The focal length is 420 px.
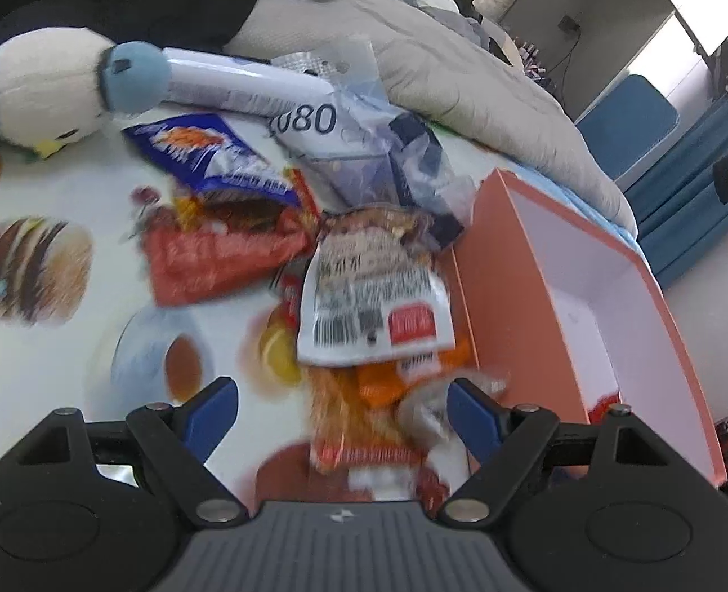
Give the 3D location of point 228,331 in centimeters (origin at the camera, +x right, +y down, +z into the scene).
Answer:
(-9.6, 2.5, 28.9)

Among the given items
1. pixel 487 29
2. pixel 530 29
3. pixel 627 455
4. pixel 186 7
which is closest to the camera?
pixel 627 455

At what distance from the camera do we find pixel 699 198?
5.579ft

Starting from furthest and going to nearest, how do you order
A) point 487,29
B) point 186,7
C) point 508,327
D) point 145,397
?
point 487,29 > point 186,7 > point 508,327 > point 145,397

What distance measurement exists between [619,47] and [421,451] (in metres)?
2.046

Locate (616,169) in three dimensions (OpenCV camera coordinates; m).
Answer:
(1.089, -0.534, 1.519)

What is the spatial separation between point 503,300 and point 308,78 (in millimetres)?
315

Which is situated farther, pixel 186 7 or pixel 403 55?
pixel 403 55

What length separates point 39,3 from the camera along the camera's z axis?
0.278 metres

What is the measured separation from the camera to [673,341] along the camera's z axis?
43.4 centimetres

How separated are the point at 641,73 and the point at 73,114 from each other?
211.6 cm

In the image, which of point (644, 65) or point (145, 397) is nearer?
point (145, 397)

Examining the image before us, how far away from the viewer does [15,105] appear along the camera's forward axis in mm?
207

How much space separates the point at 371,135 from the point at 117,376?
0.983ft

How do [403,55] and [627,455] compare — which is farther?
[403,55]

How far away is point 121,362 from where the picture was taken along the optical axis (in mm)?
236

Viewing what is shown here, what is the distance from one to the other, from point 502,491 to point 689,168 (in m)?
2.602

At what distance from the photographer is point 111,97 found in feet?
0.847

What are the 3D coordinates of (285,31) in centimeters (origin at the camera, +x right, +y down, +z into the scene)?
(-10.3, -35.8, 48.4)

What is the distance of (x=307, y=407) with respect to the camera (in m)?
0.286

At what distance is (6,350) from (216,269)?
0.162 meters

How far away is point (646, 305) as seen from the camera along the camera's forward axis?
48.6 centimetres

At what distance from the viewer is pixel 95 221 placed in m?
0.277
